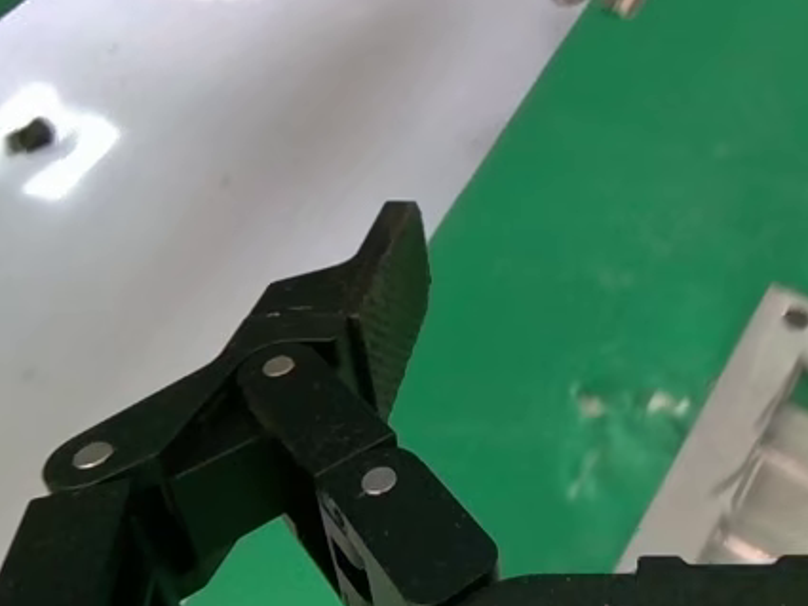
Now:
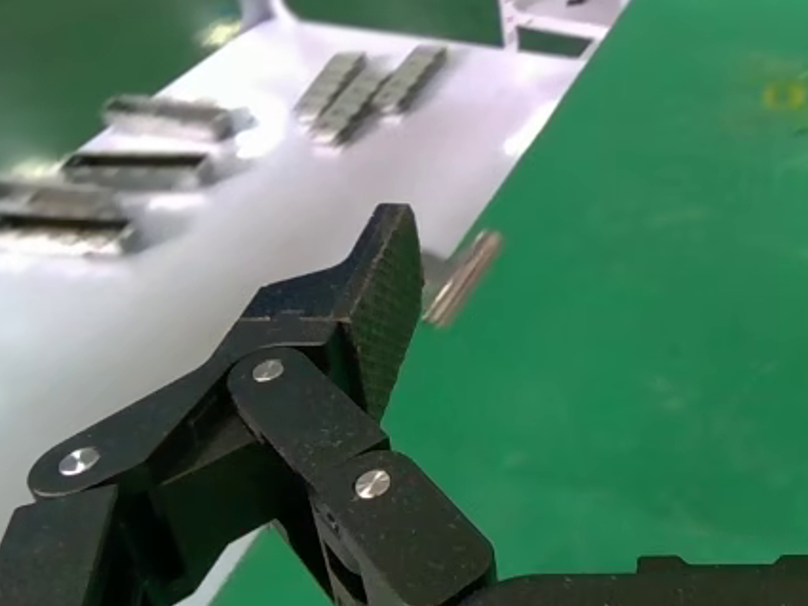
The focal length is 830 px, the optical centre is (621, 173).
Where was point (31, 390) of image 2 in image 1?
[181, 99]
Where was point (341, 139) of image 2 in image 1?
out of view
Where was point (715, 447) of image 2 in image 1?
out of view
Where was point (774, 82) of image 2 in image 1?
out of view
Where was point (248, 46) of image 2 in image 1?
out of view
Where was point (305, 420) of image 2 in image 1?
on the gripper
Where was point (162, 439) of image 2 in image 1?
on the gripper
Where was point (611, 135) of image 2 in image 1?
out of view
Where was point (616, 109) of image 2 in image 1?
out of view
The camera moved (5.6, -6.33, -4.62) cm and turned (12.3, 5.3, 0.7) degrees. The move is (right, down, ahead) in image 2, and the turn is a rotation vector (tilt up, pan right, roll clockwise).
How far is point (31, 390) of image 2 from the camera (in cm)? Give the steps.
Match in image 1: (181, 99)
Lens distortion: too large to triangulate
Depth by eye: about 43.8 cm
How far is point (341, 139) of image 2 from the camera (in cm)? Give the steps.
Match in image 1: out of view, so can't triangulate
Depth by eye: about 63.8 cm
